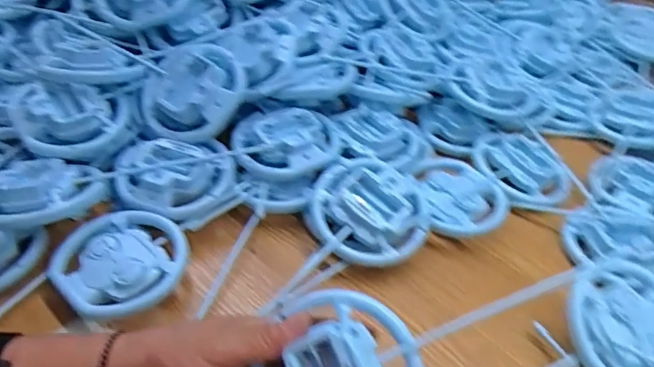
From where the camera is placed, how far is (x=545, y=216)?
527mm

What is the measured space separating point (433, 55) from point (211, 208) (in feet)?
1.115

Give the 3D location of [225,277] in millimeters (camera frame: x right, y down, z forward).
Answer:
(-88, 82, 461)

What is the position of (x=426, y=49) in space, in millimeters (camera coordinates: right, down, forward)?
(121, -163, 646)

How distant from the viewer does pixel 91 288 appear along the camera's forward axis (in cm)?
41.6

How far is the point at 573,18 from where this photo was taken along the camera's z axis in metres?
0.851

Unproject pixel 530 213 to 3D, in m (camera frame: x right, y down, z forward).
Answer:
(0.203, 0.030, 0.528)

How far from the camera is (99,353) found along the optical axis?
12.85 inches

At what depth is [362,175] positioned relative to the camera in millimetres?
473

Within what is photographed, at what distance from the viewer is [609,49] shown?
0.797m

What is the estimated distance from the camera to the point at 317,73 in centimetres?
57.6

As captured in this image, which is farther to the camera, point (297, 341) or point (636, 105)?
point (636, 105)

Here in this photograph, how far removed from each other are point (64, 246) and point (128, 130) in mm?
159

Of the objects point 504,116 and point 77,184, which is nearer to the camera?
point 77,184

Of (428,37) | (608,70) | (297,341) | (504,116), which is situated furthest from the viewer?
(608,70)

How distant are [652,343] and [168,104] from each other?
0.453 metres

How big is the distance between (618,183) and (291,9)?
41.4 cm

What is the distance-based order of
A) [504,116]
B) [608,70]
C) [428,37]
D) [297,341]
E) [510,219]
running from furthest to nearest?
[608,70], [428,37], [504,116], [510,219], [297,341]

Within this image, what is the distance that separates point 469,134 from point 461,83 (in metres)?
0.065

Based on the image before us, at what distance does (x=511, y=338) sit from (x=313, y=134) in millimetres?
256

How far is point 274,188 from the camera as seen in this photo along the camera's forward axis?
0.516 meters

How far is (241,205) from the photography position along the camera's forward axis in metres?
0.513

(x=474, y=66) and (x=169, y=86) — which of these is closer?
(x=169, y=86)
